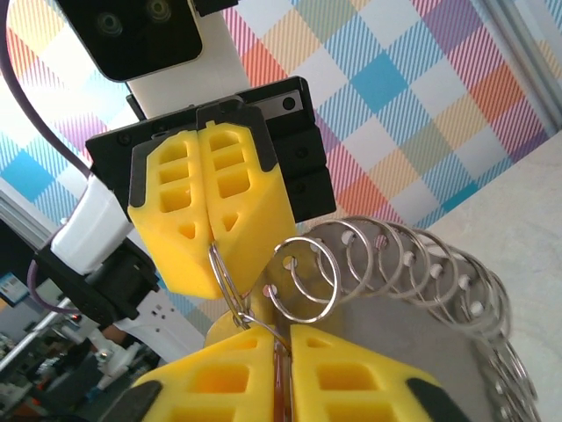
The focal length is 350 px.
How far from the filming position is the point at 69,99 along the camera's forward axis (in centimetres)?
69.9

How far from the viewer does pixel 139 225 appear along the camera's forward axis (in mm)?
107

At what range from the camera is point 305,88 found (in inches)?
6.36

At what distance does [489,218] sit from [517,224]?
5.8 cm

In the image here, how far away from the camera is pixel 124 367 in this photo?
1338mm

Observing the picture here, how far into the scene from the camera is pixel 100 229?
34.9cm

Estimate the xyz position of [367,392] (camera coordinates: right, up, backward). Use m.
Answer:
(0.016, -0.031, -0.059)

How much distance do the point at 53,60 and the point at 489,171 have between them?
0.942m

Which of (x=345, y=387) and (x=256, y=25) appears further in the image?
(x=256, y=25)

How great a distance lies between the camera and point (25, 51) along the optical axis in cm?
66.7

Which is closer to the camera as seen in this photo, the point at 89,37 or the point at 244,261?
the point at 244,261

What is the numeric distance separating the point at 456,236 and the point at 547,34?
0.394 meters

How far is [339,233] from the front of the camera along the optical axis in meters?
0.104

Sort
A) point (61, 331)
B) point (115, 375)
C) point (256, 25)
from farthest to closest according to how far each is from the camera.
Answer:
point (115, 375) > point (61, 331) > point (256, 25)

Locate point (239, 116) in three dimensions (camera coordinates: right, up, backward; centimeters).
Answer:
(-1.5, 3.7, -13.4)

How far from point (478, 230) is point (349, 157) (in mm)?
286

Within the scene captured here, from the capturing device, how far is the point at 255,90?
0.162 metres
